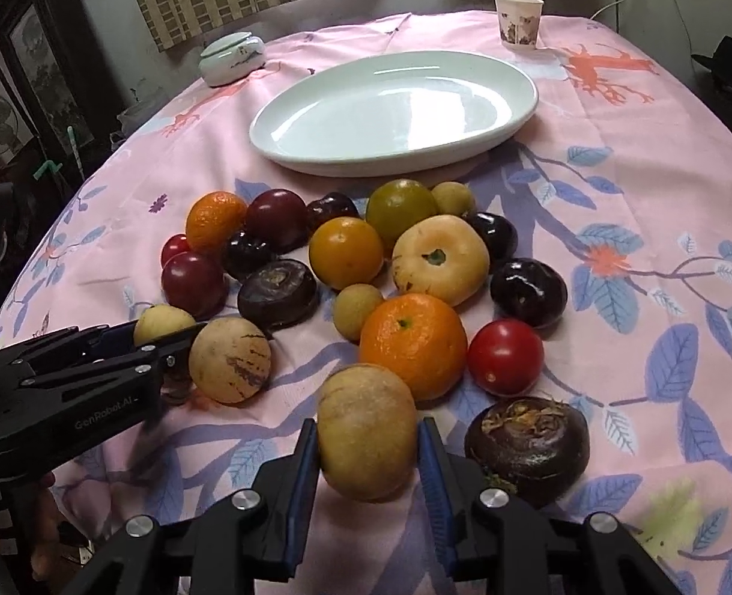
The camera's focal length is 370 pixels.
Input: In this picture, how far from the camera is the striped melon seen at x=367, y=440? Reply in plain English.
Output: In this image, the depth of the striped melon seen at x=367, y=440 is roughly 10.1 cm.
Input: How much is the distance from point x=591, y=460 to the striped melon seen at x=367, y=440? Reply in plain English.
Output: The segment joining point x=591, y=460 and the striped melon seen at x=367, y=440 has a length of 9.2 cm.
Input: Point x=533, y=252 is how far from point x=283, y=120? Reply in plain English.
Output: A straight line from point x=283, y=120 to point x=533, y=252 would be 27.3 cm long.
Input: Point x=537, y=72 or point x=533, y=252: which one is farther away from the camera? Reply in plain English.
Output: When point x=537, y=72 and point x=533, y=252 are compared by camera distance, the farther is point x=537, y=72.
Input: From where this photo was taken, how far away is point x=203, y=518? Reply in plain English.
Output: The distance from the camera to point x=203, y=518 is 6.3 cm.
